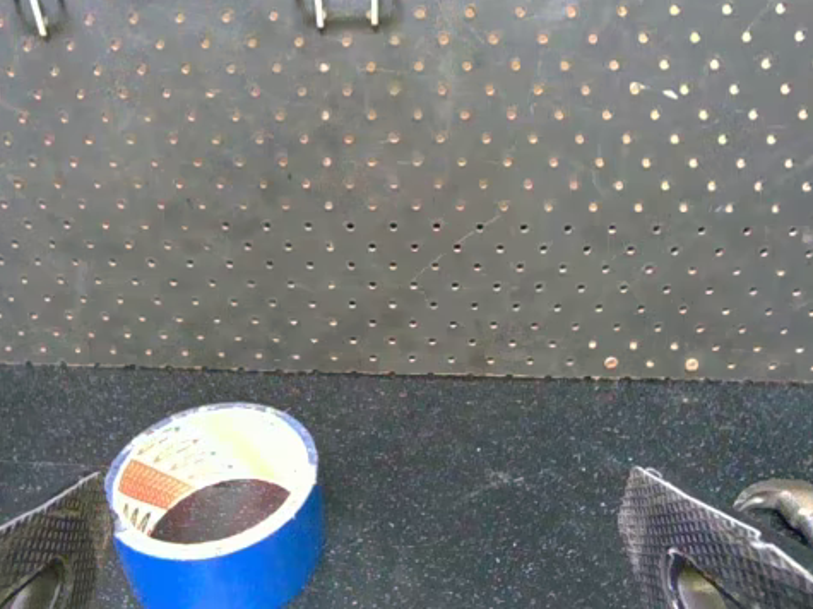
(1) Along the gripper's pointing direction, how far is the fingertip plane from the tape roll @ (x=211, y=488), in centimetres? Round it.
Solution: 14 centimetres
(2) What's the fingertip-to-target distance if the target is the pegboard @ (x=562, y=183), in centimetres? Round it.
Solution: 27 centimetres
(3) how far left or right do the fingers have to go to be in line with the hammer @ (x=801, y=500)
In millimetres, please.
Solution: Right by 206 millimetres
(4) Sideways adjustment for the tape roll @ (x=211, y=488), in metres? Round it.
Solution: Left by 0.09 metres
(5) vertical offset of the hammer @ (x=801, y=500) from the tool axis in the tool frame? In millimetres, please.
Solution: Down by 134 millimetres
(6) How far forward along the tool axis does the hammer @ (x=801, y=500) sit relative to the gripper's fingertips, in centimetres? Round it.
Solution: 12 centimetres
